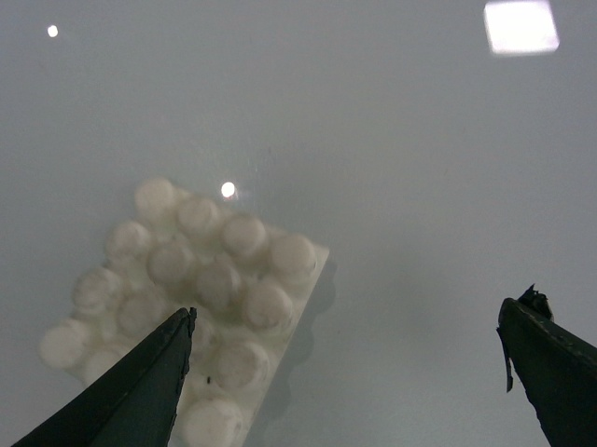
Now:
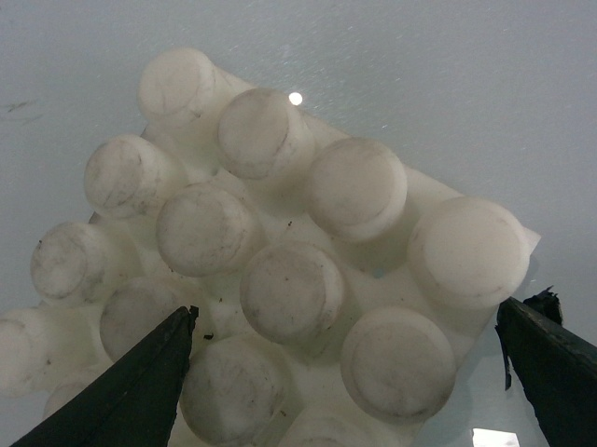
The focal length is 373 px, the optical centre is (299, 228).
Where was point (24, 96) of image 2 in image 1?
out of view
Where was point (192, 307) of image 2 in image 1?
on the gripper
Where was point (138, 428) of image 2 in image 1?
on the gripper
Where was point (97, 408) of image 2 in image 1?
on the gripper
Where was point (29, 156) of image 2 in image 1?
out of view
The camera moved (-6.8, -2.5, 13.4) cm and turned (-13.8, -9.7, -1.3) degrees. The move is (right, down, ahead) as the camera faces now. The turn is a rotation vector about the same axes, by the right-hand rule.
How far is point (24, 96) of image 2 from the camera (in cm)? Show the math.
Match in image 1: out of view, so can't triangulate
Depth by eye ≈ 15.8 cm
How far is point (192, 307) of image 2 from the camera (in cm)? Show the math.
Match in image 1: it moves with the camera, so can't triangulate
Depth by eye ≈ 10.5 cm
